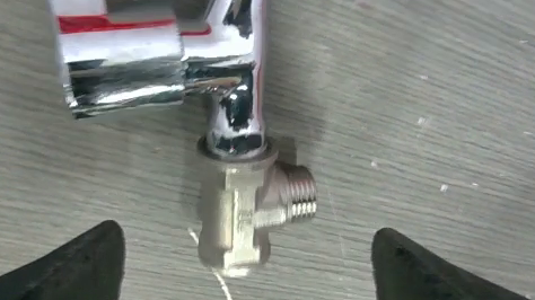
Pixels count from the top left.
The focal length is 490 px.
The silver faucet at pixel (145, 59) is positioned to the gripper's left.
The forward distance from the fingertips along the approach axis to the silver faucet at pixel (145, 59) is 2cm.
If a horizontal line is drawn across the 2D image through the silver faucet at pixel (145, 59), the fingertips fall below it.
